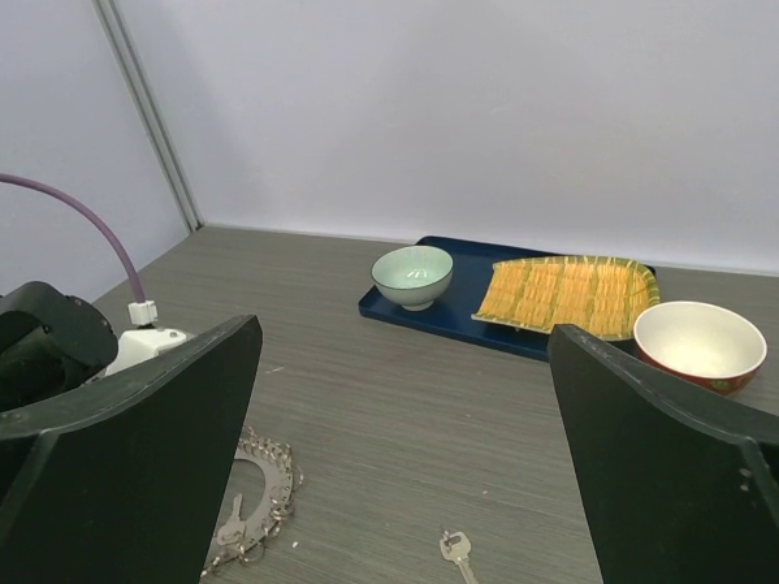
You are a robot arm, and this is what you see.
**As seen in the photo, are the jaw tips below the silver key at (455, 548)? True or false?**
false

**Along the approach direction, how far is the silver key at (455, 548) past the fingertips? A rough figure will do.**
1 cm

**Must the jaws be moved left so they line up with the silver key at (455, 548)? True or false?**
false

